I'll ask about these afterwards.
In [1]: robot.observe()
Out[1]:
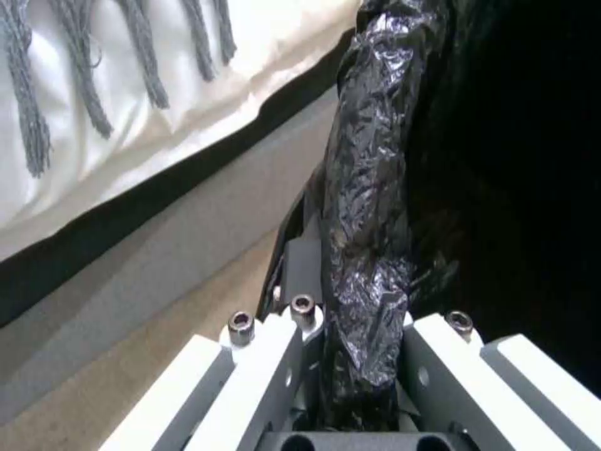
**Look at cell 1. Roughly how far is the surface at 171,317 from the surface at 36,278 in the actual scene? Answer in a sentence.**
It's about 24.7 centimeters.

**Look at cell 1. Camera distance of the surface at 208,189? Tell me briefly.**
Maybe 51.9 centimeters.

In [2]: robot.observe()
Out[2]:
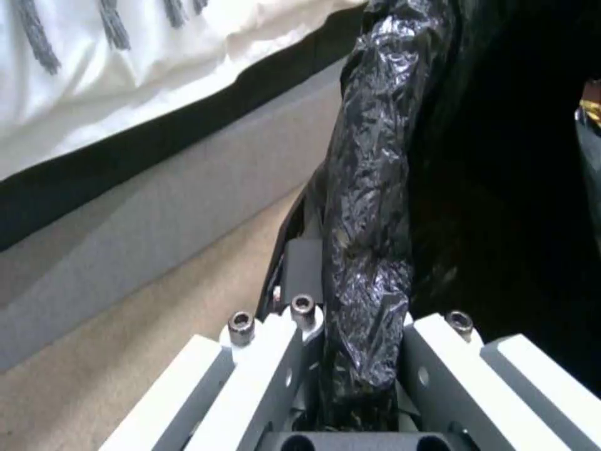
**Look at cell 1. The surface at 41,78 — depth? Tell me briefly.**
About 23.4 centimeters from the camera.

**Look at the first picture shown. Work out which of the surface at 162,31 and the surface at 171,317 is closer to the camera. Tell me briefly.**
The surface at 162,31.

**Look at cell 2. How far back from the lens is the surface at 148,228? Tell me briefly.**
About 48.9 centimeters from the camera.

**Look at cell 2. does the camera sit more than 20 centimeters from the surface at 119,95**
Yes

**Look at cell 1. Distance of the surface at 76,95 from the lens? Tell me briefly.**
26.1 centimeters, roughly.

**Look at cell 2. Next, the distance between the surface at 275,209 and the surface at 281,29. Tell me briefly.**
29.9 centimeters or so.

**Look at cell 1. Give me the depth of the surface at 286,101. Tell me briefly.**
Approximately 58.8 centimeters.

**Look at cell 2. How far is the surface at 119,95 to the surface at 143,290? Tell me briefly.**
Roughly 29.9 centimeters in a straight line.

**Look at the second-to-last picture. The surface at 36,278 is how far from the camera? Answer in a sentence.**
It's 33.5 centimeters away.

